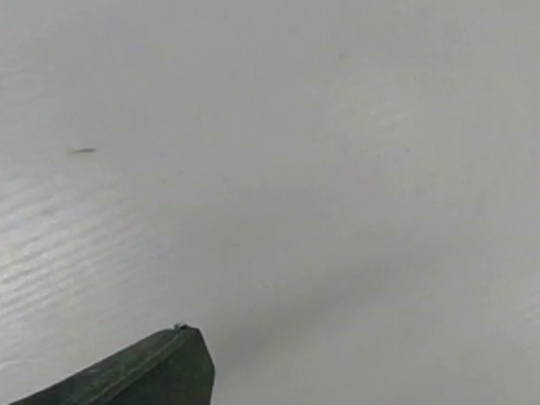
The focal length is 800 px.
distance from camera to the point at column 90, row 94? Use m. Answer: 0.308
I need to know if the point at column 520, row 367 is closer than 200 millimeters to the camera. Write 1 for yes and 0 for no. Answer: 0
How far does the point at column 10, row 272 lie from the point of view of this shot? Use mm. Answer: 291
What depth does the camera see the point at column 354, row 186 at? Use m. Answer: 0.327
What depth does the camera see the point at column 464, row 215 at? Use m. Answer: 0.337
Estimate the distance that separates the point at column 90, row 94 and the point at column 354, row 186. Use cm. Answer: 10.4
